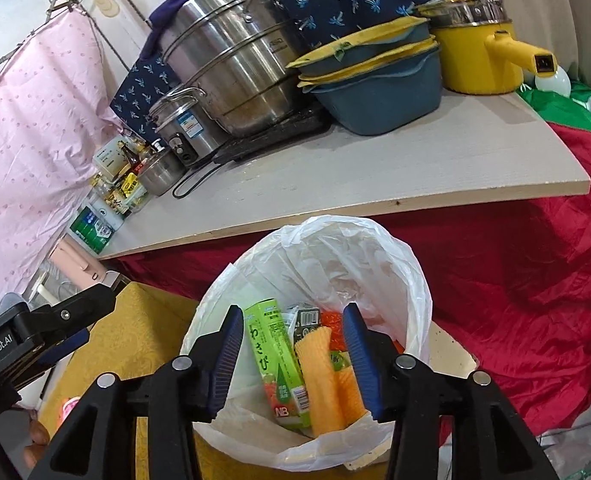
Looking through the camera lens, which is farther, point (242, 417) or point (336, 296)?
point (336, 296)

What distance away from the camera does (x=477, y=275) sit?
0.40 meters

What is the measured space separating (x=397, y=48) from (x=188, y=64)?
382 mm

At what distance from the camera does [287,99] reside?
0.46 meters

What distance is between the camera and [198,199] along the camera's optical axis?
1.794 feet

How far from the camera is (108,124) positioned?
1.01m

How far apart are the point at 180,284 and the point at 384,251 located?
84.6cm

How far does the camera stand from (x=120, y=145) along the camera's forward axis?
986 millimetres

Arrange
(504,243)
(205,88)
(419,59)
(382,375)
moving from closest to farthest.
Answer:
1. (382,375)
2. (419,59)
3. (504,243)
4. (205,88)

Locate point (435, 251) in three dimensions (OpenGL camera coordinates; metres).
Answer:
(0.232, -0.018, -0.397)

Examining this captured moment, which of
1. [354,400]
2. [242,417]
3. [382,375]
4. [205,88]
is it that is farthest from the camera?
[205,88]

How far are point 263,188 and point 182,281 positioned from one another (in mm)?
620

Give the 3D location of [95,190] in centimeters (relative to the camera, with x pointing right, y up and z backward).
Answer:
(-97.5, 25.1, -101.6)

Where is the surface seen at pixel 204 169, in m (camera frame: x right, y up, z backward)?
(-0.262, 0.205, -0.721)

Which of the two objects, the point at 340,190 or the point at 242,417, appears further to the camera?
the point at 340,190

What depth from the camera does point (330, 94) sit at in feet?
1.03

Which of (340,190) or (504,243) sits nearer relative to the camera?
(340,190)

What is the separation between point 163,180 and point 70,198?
576 millimetres

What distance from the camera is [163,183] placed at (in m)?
0.82

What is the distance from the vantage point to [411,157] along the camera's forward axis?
27.5 cm

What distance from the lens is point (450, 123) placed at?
11.20 inches

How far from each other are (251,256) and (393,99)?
0.28m

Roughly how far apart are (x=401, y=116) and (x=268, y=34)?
28.6 centimetres
